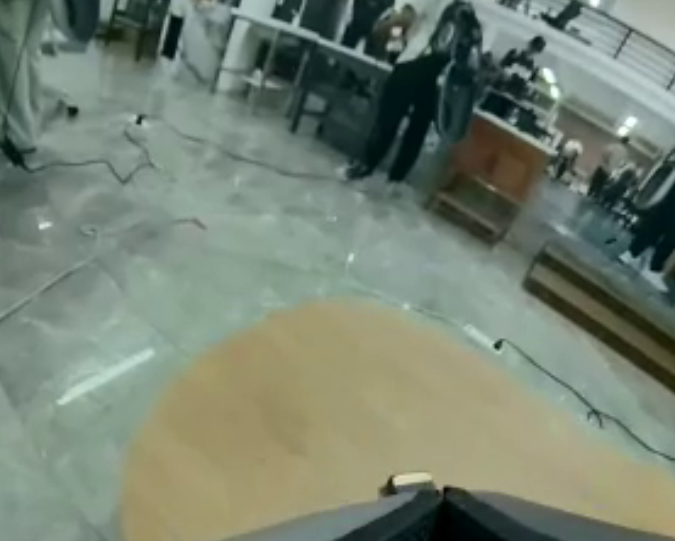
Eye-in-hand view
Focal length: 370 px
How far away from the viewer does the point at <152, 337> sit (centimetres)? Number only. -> 92.3
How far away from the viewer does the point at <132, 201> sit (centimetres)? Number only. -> 141.2
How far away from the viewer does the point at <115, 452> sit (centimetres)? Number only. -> 65.5
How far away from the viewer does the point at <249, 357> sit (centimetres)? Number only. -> 39.1
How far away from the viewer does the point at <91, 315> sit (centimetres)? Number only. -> 91.5
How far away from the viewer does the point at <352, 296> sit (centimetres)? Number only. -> 134.1
